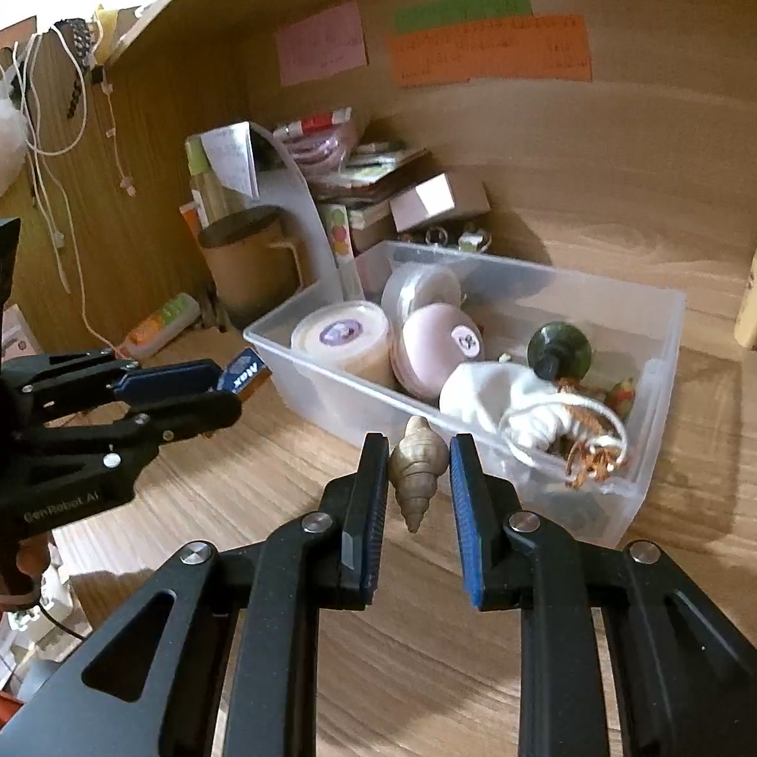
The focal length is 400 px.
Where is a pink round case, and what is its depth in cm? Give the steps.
Position in the image: (434, 347)
Edges: (397, 378), (469, 318)
Span in the image = sqrt((469 - 397)^2 + (378 - 318)^2) = 94 px
Actual span ≈ 6.1 cm
Depth = focal length * actual span / span in the image = 400 * 6.1 / 94 = 26.0 cm
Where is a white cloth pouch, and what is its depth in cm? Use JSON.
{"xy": [505, 401], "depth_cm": 20.1}
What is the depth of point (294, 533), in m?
0.074
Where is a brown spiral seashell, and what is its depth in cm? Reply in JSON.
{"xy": [418, 469], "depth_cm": 11.7}
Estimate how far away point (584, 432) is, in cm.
17.9
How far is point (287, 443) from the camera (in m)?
0.272
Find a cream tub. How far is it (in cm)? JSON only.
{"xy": [341, 334], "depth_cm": 25.6}
